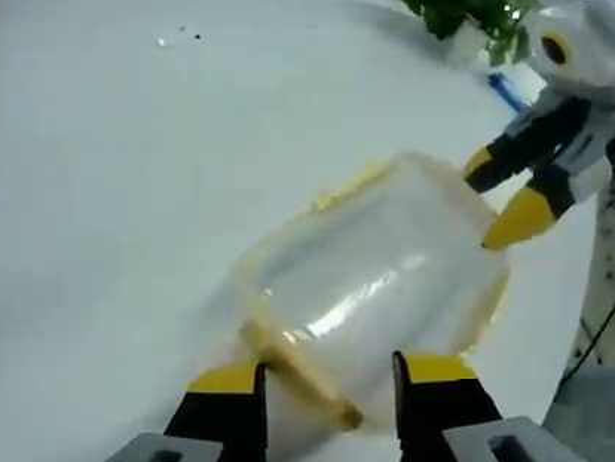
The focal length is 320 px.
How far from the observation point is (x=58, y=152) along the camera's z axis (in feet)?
0.641

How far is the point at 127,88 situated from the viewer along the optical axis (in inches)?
9.94

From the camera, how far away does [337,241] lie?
0.723 feet

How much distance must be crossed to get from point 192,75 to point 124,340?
0.871 feet

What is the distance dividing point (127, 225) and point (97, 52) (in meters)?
0.250

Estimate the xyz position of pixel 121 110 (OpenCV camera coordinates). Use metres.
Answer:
(-0.172, -0.106, 0.237)

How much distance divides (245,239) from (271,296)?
0.152 feet

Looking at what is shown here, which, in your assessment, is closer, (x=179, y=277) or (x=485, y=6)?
(x=179, y=277)

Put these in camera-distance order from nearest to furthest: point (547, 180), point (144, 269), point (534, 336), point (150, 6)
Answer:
point (547, 180)
point (144, 269)
point (534, 336)
point (150, 6)

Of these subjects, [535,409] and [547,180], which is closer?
[547,180]

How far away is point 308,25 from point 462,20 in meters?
0.344

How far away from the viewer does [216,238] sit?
0.210m

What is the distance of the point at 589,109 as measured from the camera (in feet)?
0.454

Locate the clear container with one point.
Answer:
(370, 272)

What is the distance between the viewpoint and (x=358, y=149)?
1.006 ft

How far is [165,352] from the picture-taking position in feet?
0.529

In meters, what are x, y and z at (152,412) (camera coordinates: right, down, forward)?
(-0.088, 0.102, 0.140)

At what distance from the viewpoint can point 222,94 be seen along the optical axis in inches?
11.32
